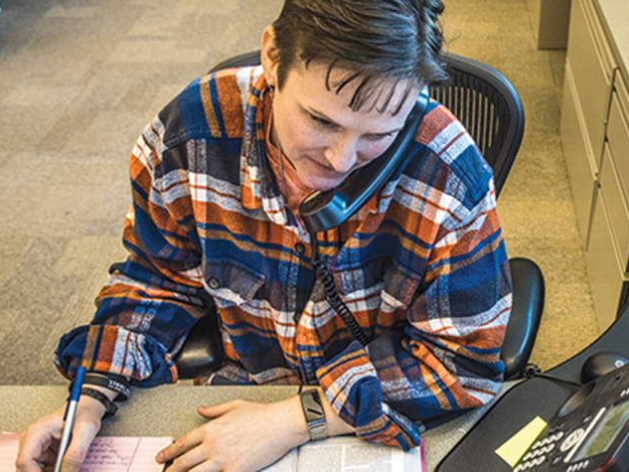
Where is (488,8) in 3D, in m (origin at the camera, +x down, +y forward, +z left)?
(-1.16, 3.76, -0.89)

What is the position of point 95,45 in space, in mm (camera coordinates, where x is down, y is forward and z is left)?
(-930, 3563, 1066)

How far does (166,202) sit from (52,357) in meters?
1.16

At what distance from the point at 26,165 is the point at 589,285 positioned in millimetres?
2037

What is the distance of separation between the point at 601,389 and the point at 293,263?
43cm

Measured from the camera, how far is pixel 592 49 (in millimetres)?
2054

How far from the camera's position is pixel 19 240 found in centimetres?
244

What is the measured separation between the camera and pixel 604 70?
1.90 metres

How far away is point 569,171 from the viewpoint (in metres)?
2.52

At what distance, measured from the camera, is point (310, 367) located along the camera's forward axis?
3.72 ft

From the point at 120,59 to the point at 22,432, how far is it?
2.75 meters

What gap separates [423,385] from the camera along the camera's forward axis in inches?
37.5

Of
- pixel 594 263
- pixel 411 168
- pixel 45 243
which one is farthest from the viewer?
pixel 45 243

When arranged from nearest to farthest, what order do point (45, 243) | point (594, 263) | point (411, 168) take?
point (411, 168) < point (594, 263) < point (45, 243)

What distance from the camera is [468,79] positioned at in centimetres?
121

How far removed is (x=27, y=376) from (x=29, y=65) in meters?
1.95

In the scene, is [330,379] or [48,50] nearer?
[330,379]

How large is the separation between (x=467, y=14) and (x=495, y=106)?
2.73m

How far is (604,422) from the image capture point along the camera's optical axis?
29.4 inches

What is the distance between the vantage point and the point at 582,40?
7.32 ft

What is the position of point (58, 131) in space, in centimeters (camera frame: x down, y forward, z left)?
(-42, 295, 104)

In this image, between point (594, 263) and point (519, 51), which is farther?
point (519, 51)
